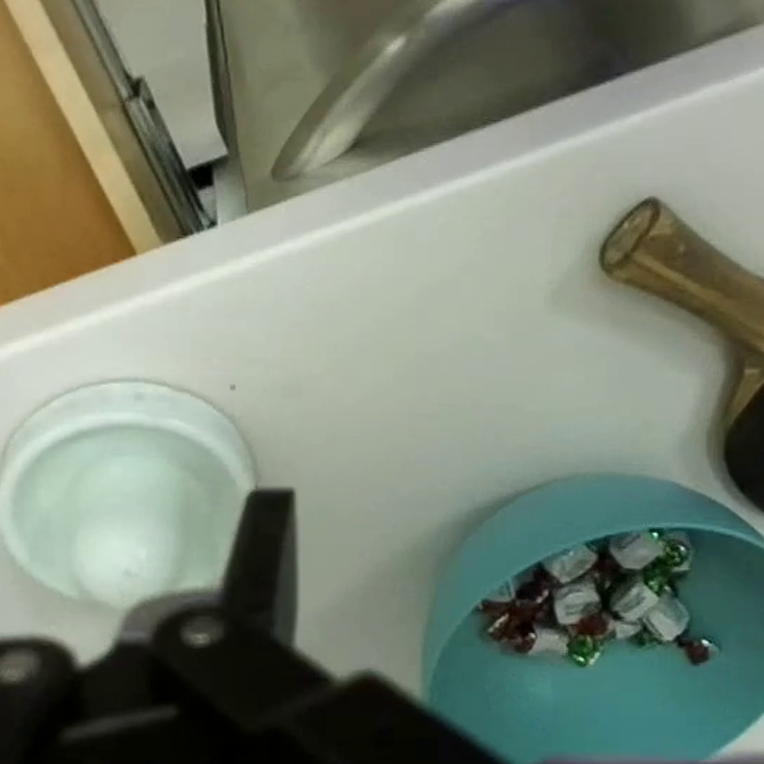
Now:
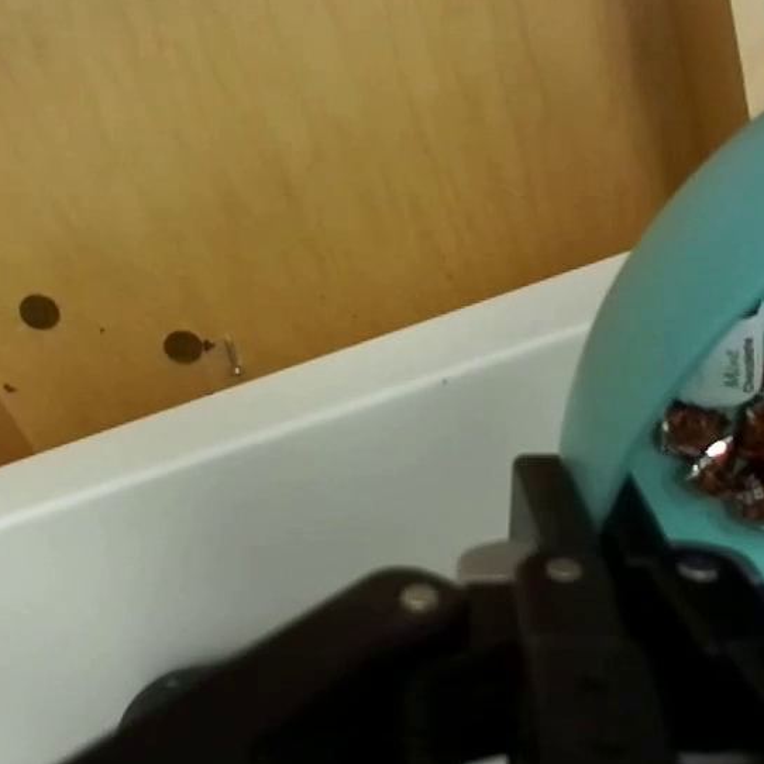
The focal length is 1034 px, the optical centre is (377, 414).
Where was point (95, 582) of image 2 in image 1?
out of view
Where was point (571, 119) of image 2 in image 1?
[30, 181]
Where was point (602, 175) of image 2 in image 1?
[72, 230]
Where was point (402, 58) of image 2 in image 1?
out of view
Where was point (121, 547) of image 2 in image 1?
out of view
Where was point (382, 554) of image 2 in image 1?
out of view
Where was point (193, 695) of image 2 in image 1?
on the gripper
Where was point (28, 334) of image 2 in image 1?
out of view
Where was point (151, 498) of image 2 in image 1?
out of view
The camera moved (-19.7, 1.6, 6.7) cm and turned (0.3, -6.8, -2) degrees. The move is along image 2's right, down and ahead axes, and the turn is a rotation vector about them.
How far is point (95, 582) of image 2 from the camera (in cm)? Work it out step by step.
Same point in image 1: out of view, so can't triangulate
Depth by eye ≈ 38.9 cm
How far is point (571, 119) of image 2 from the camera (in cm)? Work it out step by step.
Same point in image 1: (30, 181)
Lens distortion: small
Corrected for the turn = (30, 181) rotated by (-0.3, 6.8, 2) degrees = (170, 184)
Parallax in x = 170 − 571 = -401 px
Pixels from centre = 170 − 377 = -207 px
Depth = (focal length × move right − pixels from centre × move ahead) / parallax = (1034 × (-19.7) − (-207) × 6.7) / (-401) = (-20369.8 − (-1386.9)) / (-401) = -18982.9 / (-401) = 47.3 cm
